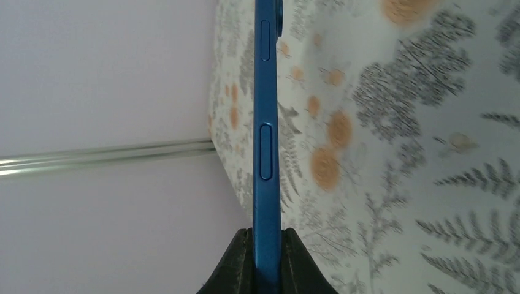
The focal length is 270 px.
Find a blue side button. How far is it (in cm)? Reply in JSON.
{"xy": [266, 133], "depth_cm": 8.2}
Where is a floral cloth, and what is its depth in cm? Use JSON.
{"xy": [400, 67], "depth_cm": 16.0}
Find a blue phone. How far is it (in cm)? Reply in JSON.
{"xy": [270, 267], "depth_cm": 7.2}
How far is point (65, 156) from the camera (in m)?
0.532
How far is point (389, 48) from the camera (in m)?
0.165
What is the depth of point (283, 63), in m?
0.283
